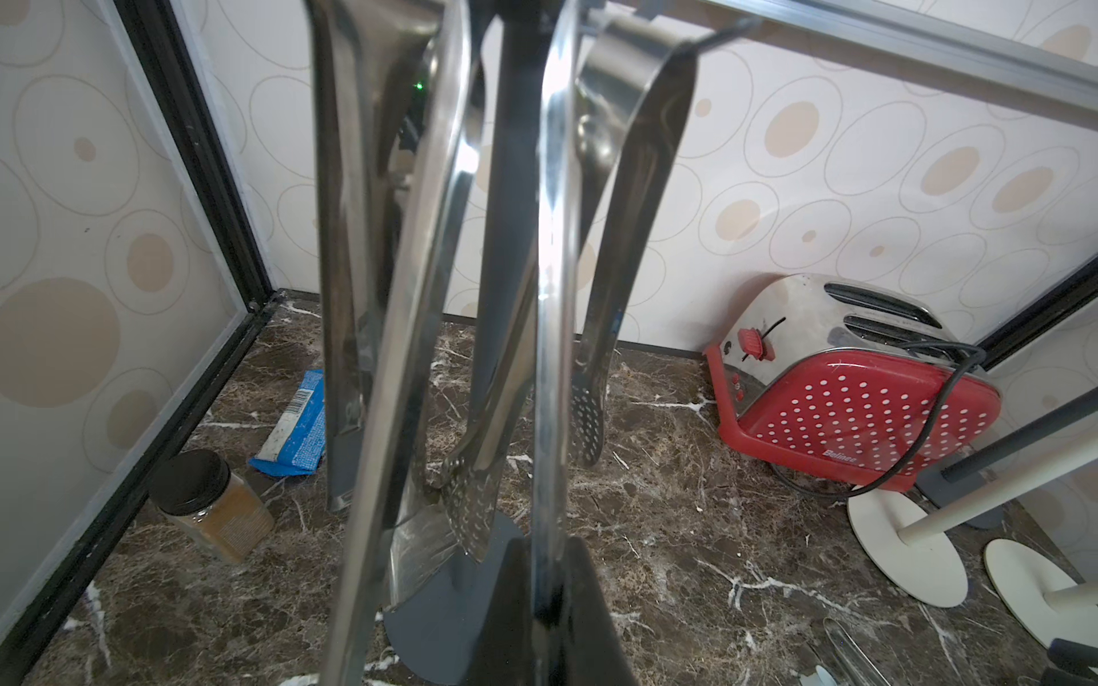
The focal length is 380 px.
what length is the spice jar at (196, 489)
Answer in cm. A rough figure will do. 10 cm end to end.
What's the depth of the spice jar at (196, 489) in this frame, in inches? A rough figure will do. 11 in, roughly.
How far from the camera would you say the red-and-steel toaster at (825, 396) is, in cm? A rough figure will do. It's about 43 cm away.
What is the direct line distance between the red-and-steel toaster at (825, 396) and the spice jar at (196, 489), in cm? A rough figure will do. About 59 cm.
